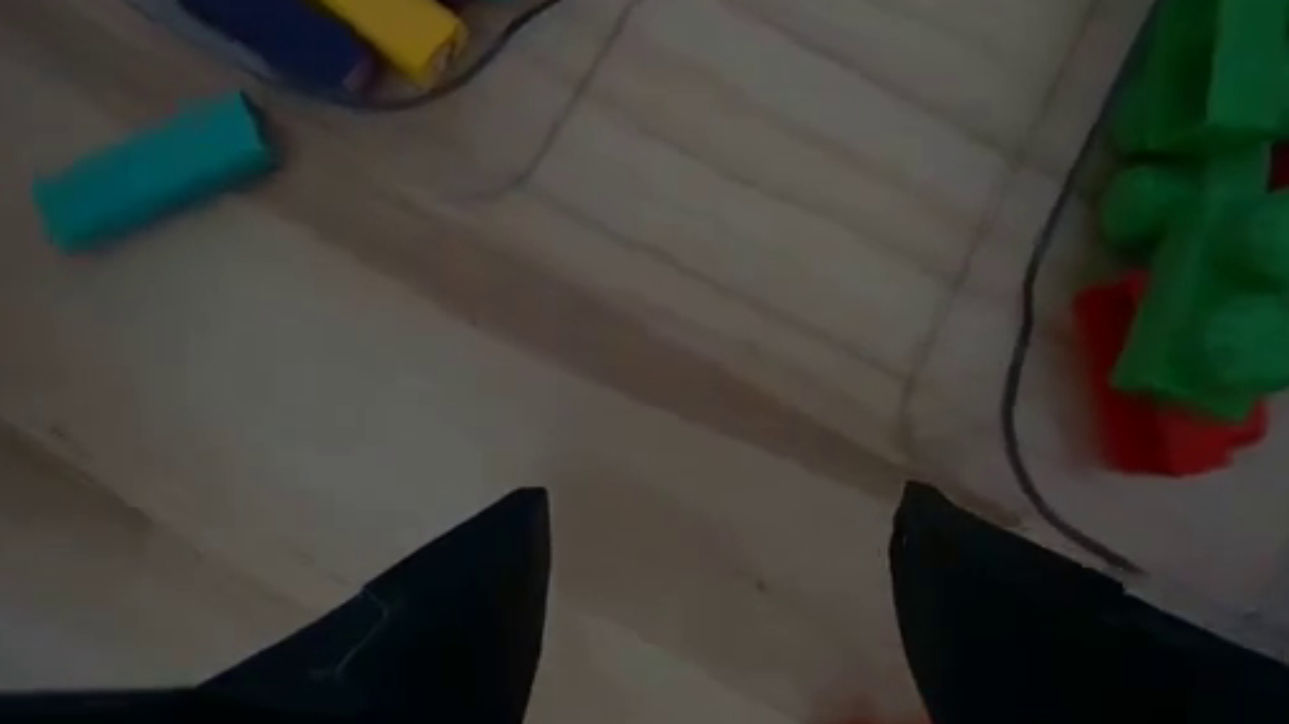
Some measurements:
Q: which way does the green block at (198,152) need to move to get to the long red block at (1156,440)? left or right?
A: right
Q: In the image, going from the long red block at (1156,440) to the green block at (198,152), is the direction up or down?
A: up
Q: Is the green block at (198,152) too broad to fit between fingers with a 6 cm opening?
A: no
